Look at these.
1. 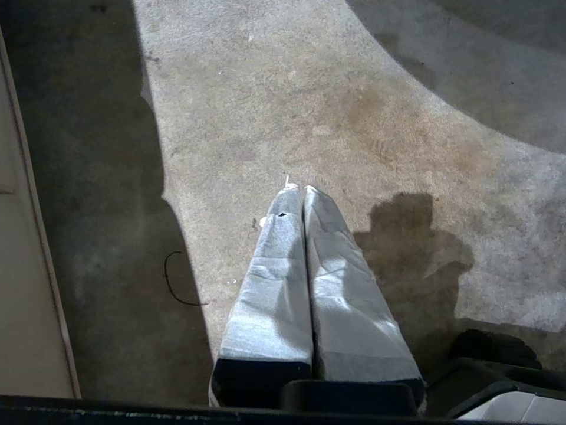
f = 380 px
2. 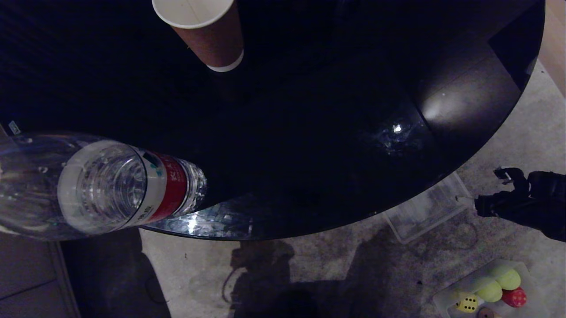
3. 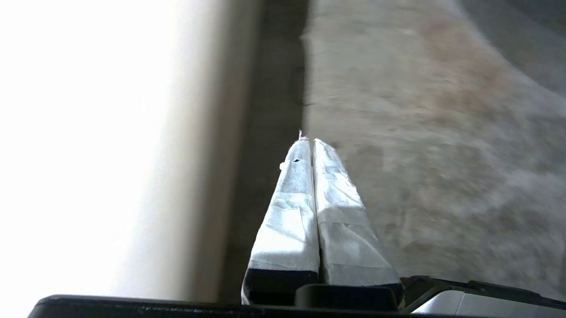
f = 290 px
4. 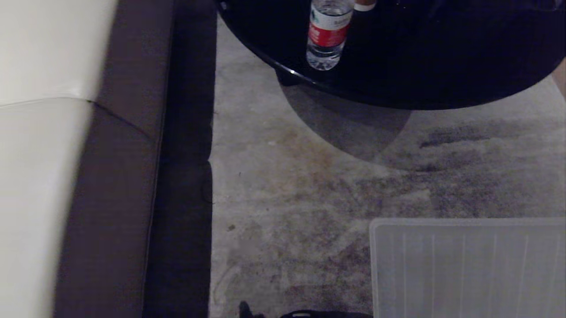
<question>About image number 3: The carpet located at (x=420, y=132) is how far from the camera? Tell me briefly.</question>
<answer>The depth of the carpet located at (x=420, y=132) is 67.5 cm.</answer>
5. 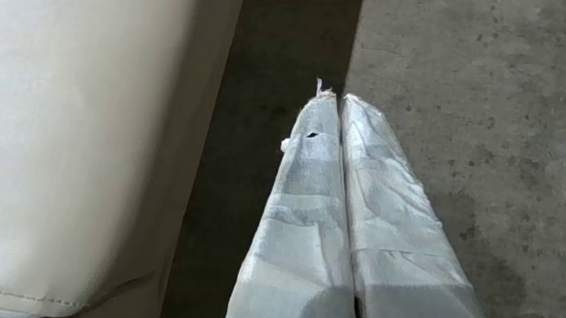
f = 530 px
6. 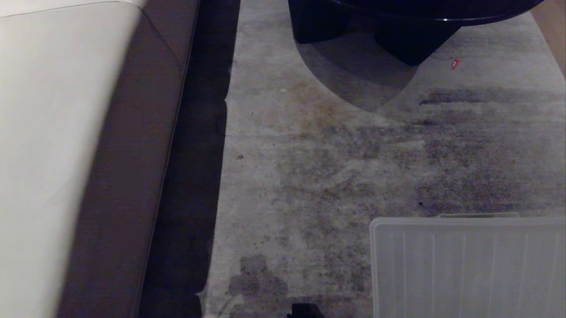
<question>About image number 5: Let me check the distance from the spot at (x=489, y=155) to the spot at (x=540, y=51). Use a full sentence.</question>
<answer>distance from the spot at (x=489, y=155) to the spot at (x=540, y=51) is roughly 15.3 cm</answer>
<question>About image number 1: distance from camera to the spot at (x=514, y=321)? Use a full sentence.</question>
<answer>The camera's distance to the spot at (x=514, y=321) comes out to 61.1 cm.</answer>
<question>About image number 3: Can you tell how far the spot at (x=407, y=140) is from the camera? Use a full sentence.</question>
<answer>The z-distance from the camera to the spot at (x=407, y=140) is 67.0 cm.</answer>
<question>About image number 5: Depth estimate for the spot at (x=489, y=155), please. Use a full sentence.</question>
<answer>Seen from the camera, the spot at (x=489, y=155) lies at a depth of 65.6 cm.</answer>
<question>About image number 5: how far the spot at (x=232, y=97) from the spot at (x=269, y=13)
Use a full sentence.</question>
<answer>The direct distance between the spot at (x=232, y=97) and the spot at (x=269, y=13) works out to 11.9 cm.</answer>
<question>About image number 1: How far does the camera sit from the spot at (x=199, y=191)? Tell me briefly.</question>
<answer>The spot at (x=199, y=191) is at a depth of 57.8 cm.</answer>
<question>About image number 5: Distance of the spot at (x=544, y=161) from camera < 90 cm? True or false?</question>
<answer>true</answer>
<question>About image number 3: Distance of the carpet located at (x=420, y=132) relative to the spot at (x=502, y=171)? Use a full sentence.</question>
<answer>The 3D distance between the spot at (x=502, y=171) and the carpet located at (x=420, y=132) comes to 21.5 cm.</answer>
